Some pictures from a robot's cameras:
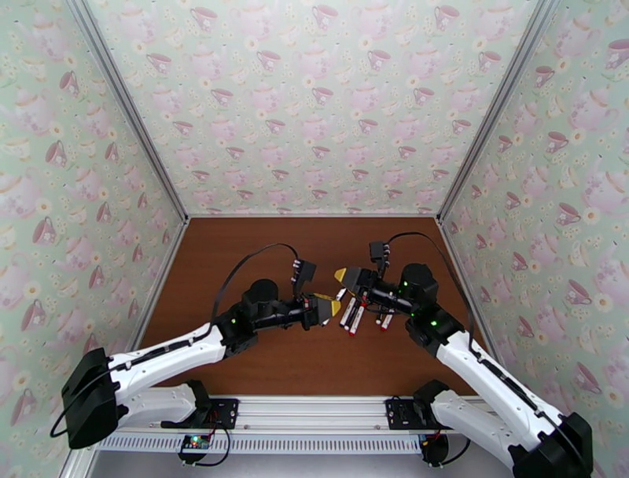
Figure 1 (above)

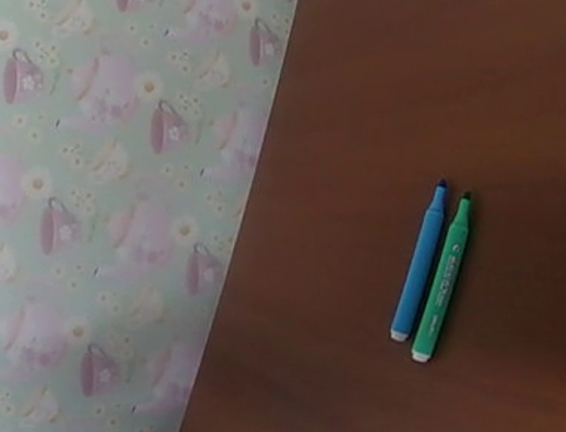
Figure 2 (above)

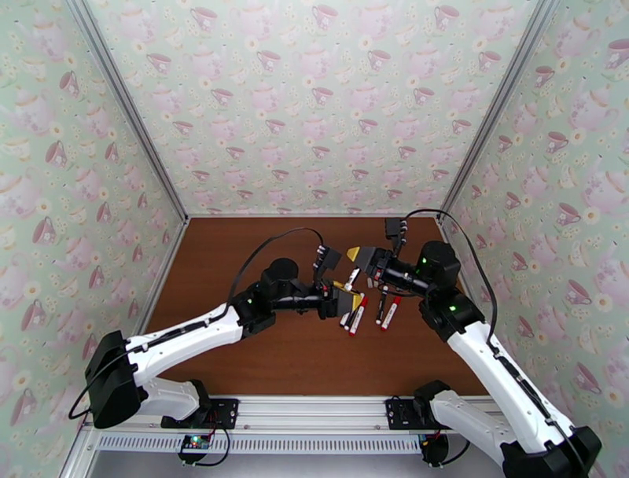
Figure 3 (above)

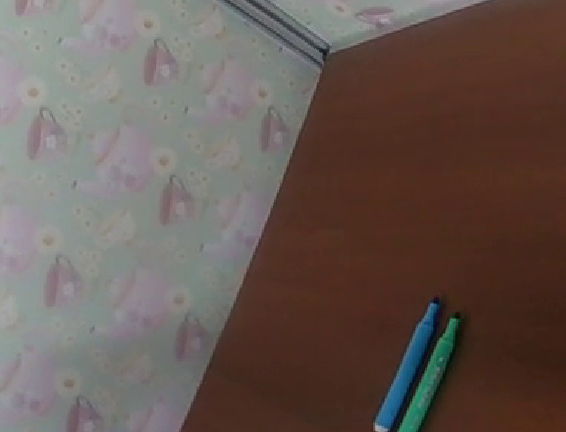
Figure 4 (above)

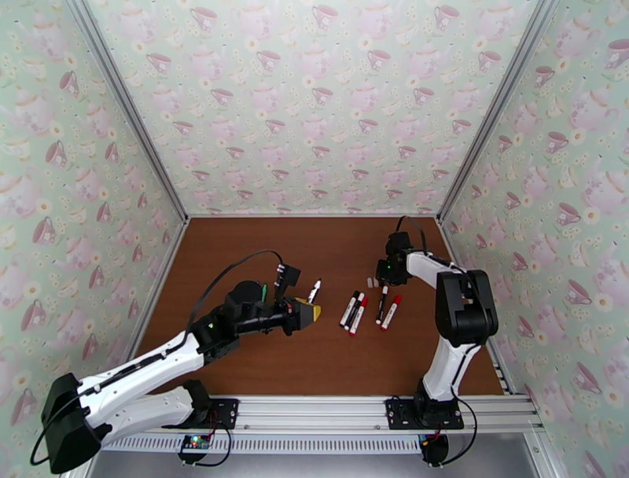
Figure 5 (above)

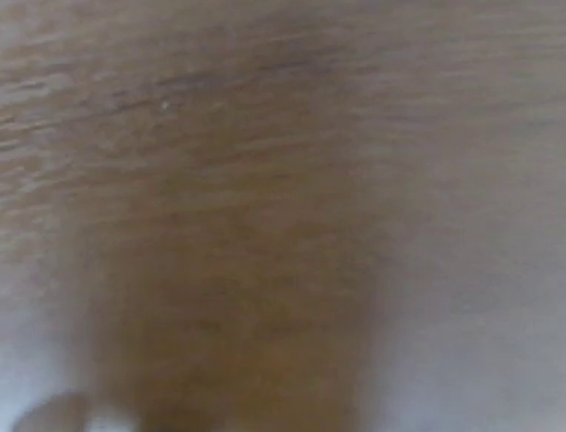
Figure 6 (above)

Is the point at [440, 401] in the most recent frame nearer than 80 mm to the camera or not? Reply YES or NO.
NO

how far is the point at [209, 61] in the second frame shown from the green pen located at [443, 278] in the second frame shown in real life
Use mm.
499 mm

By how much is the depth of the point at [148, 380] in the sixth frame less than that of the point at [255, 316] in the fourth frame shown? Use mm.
647 mm

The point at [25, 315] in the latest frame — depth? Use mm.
103 mm

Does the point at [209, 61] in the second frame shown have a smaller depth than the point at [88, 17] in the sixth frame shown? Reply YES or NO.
NO

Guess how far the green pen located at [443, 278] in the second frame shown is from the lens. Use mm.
430 mm

